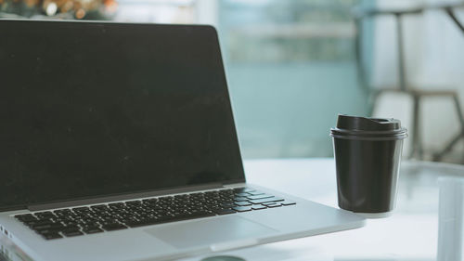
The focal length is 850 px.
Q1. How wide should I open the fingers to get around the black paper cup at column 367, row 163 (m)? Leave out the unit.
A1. 0.066

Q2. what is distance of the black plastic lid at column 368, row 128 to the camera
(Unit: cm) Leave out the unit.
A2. 86.5

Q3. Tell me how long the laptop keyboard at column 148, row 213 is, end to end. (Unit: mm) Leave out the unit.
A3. 277

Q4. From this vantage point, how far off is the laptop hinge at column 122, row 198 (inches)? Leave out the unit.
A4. 36.5

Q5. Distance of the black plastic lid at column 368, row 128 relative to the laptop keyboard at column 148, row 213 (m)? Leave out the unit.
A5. 0.239

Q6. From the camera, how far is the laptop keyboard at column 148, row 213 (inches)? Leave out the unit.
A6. 33.5

